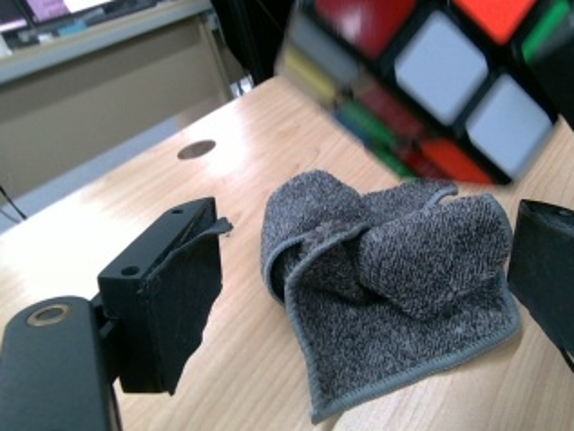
Comparing the spot at (216, 281) and the cloth at (386, 288), the smaller distance from the camera belongs to the spot at (216, 281).
The distance from the camera to the spot at (256, 95) is 61.8 centimetres.
Straight-line distance, the spot at (82, 330) to the spot at (230, 84): 193.1 centimetres.
Along the camera's viewing axis, the spot at (232, 120) is 54.9 centimetres out.
The depth at the spot at (82, 330) is 6.4 centimetres.
Compared with the spot at (381, 200), the spot at (75, 96) is farther from the lens by 117.5 centimetres.
The image puts the spot at (230, 84) at a depth of 187.4 centimetres.
